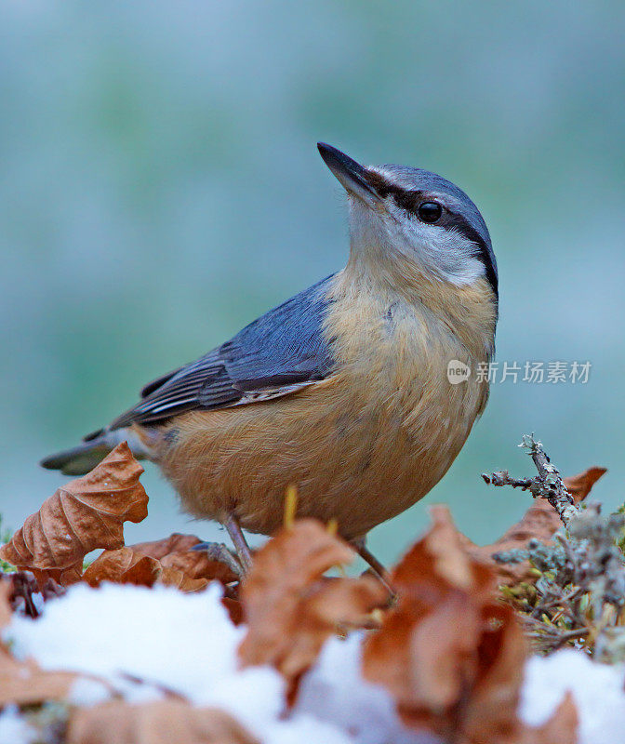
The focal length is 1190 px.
<question>What width must the gripper clear to close on the nuthatch at <332, 374>?</question>
<answer>4.8 cm.</answer>
